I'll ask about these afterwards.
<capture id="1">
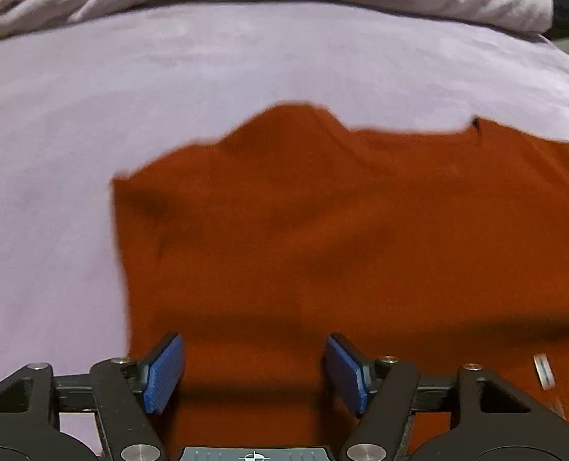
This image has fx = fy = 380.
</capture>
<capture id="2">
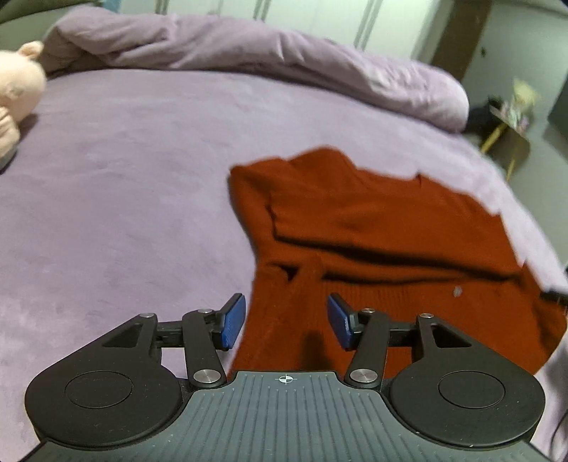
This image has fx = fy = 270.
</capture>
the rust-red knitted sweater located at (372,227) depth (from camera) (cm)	27.2
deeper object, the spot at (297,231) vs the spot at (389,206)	spot at (389,206)
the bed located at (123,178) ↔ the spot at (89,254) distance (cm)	11.2
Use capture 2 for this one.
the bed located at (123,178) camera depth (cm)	25.9
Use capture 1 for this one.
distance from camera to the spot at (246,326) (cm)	17.1
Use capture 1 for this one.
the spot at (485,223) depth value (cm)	22.1
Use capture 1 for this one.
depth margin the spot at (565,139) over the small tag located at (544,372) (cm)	19.0
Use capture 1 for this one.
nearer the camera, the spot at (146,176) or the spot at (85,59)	spot at (146,176)
